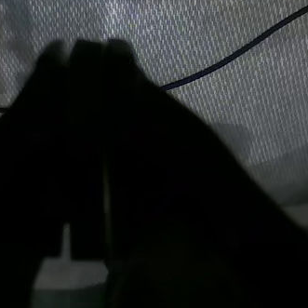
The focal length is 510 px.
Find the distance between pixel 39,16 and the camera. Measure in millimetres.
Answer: The depth is 568 mm.
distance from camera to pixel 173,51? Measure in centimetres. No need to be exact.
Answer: Close to 62 cm.
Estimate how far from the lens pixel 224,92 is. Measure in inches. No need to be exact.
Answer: It's roughly 26 in from the lens.
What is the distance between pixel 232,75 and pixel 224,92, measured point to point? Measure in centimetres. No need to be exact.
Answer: 3 cm
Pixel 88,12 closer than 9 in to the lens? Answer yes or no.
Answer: No
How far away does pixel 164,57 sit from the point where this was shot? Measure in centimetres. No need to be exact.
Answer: The camera is 62 cm from pixel 164,57.
